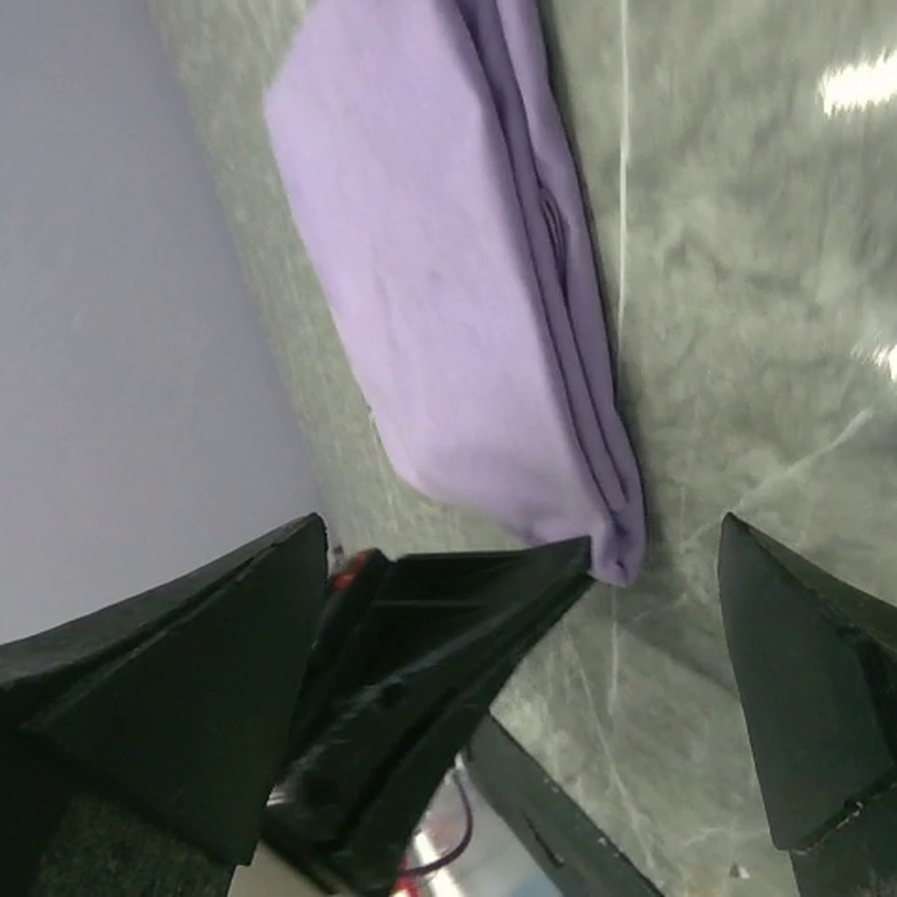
Fingertips to the lavender cloth seen at (412, 116), what's the distance in centimetres? Leave out the unit.
15.9

